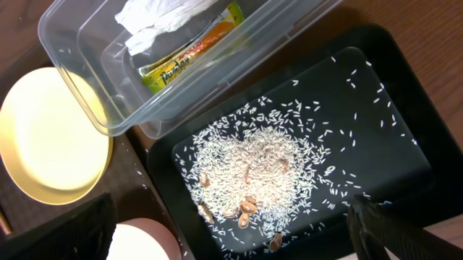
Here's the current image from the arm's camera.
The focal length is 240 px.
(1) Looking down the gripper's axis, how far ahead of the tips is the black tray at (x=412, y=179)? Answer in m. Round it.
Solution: roughly 0.12 m
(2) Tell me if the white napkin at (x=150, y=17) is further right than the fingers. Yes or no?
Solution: no
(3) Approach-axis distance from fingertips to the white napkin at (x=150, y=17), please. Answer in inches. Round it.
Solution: roughly 9 in
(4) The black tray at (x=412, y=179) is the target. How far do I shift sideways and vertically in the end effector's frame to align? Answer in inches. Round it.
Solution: right by 7 in, down by 3 in
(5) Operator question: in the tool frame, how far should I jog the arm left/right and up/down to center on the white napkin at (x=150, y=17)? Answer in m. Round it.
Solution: left by 0.09 m, up by 0.08 m
